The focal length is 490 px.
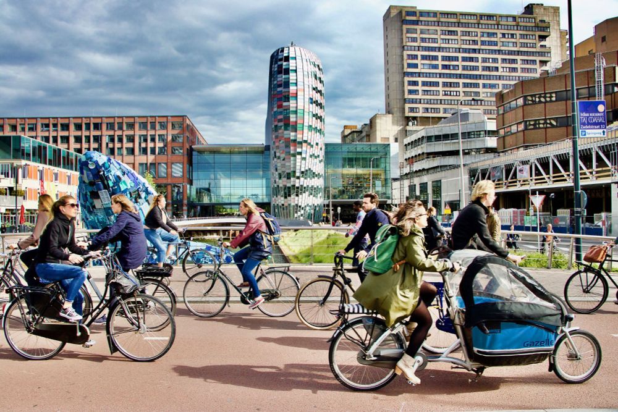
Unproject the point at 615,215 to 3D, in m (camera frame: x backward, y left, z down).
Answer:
(-30.59, -18.97, 0.57)

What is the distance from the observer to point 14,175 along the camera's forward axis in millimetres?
67812

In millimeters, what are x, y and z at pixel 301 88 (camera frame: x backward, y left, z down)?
(-61594, 885, -14696)

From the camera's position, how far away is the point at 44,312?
18.0 feet

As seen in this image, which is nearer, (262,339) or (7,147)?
(262,339)

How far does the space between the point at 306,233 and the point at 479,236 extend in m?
9.85

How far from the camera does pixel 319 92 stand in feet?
211

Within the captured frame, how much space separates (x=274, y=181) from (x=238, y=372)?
59.8 m

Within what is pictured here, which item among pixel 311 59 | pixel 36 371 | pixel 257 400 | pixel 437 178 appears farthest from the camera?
pixel 437 178

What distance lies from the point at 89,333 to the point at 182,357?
1.39 metres

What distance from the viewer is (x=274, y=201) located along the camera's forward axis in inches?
2581

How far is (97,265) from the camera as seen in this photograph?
1518cm

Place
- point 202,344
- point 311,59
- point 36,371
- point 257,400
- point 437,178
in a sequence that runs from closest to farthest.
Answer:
point 257,400 < point 36,371 < point 202,344 < point 311,59 < point 437,178

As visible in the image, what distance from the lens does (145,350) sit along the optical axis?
5.45 metres

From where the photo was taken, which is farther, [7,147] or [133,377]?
[7,147]

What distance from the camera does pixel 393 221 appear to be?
15.0 ft

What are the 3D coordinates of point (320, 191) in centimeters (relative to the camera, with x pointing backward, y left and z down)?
(-6650, -154, -199)

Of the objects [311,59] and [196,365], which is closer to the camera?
[196,365]

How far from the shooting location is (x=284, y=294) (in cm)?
768

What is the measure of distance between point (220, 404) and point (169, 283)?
4.77 m

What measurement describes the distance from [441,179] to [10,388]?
7586 centimetres

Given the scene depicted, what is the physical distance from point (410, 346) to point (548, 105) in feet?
244

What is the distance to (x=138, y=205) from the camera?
17203mm
